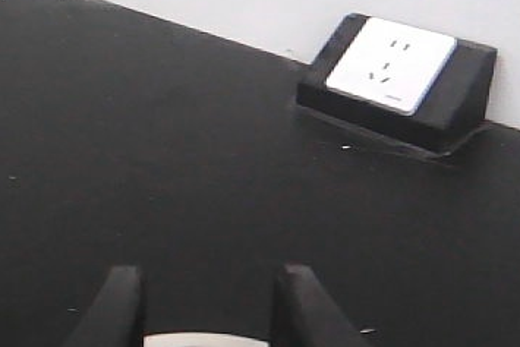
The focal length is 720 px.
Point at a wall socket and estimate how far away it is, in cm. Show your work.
Pixel: (391, 63)
Edge pixels: (347, 48), (435, 77)
Apparent span = √((435 - 347)² + (77 - 48)²) = 93 px
True span ≈ 8.5 cm
Distance from the camera = focal length · true span / apparent span = 720 · 8.5 / 93 = 65.8 cm
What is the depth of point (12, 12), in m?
0.913
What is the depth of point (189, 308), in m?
0.433
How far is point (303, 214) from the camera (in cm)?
52.2
